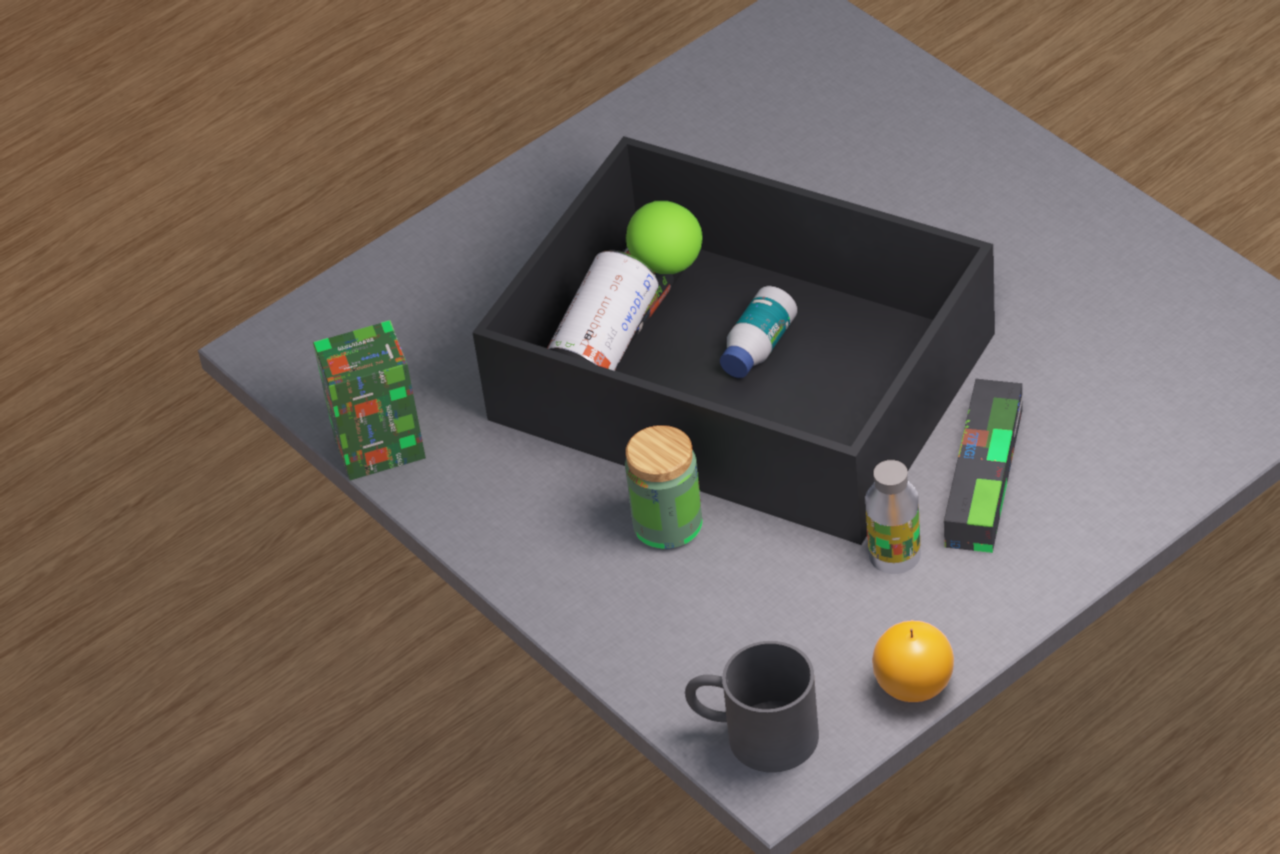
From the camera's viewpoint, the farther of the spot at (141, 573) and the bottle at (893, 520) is the spot at (141, 573).
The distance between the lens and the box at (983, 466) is 3.1 m.
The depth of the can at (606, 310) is 3.2 m.
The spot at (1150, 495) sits 3.1 m from the camera.
